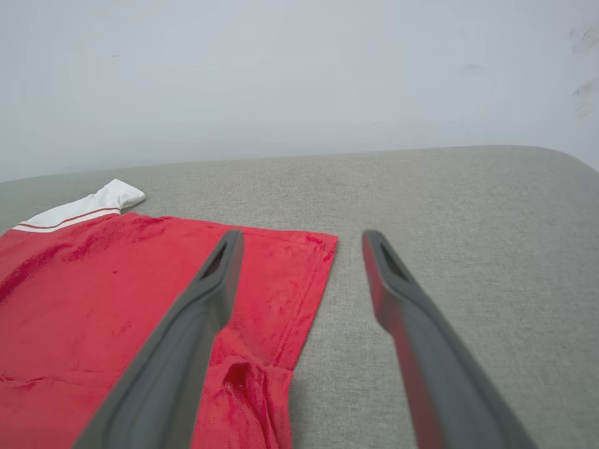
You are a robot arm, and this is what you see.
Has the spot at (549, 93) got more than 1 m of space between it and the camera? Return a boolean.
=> false
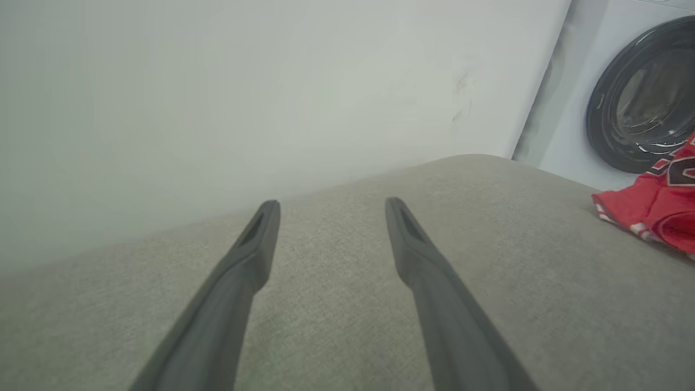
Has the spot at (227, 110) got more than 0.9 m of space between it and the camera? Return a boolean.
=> false
